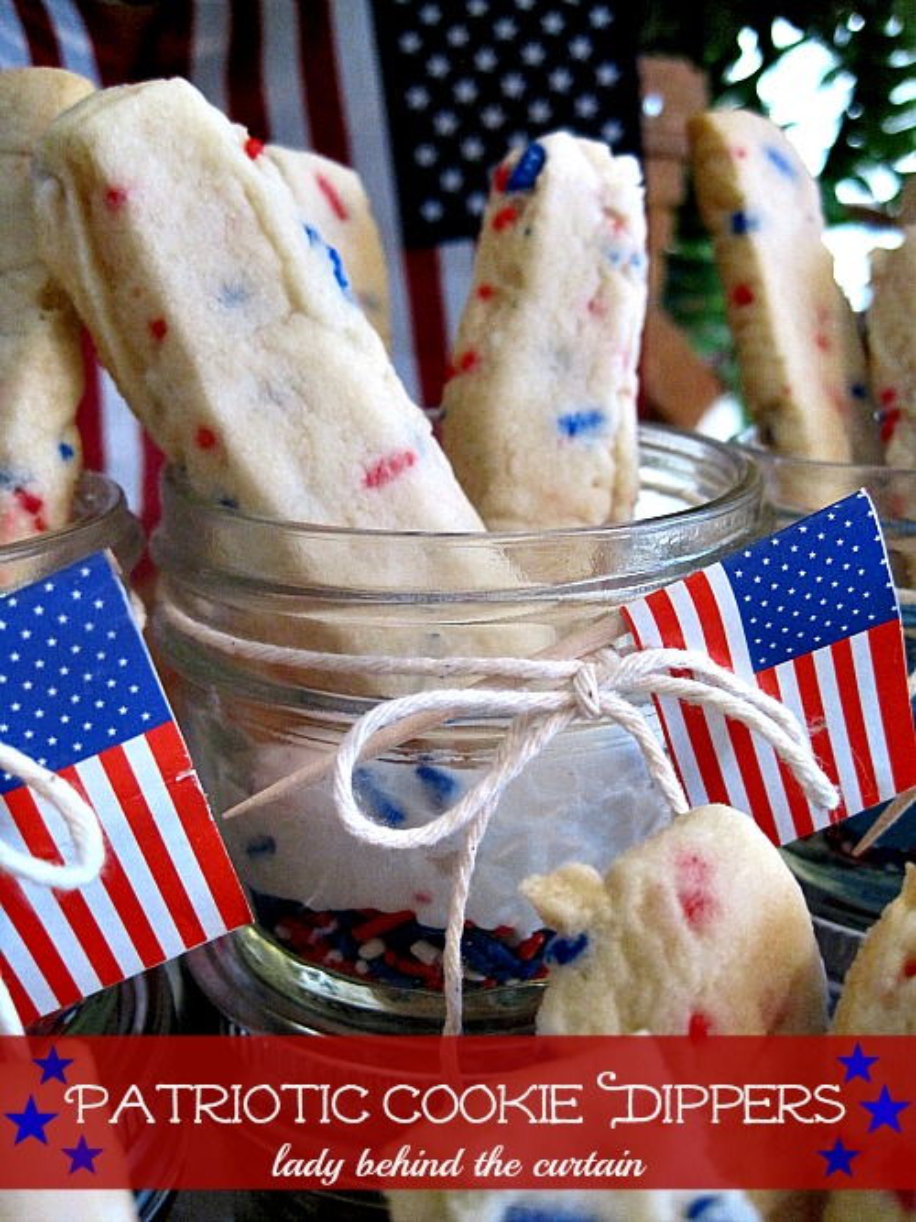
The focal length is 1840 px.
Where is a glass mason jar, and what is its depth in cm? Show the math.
Position in the image: (416, 607)
Edge pixels: (246, 1019), (647, 425)
Apparent size = √((647 - 246)² + (1019 - 425)²) = 717 px
Actual size ≈ 8.1 cm
Distance = focal length · actual size / apparent size = 1840 · 8.1 / 717 = 20.8 cm
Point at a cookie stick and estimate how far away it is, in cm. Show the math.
Position in the image: (229, 317)
Edge pixels: (68, 112), (394, 526)
Apparent size = √((394 - 68)² + (526 - 112)²) = 527 px
Actual size ≈ 5.9 cm
Distance = focal length · actual size / apparent size = 1840 · 5.9 / 527 = 20.6 cm
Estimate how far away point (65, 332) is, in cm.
22.0
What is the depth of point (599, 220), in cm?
22.9
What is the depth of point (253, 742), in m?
0.215
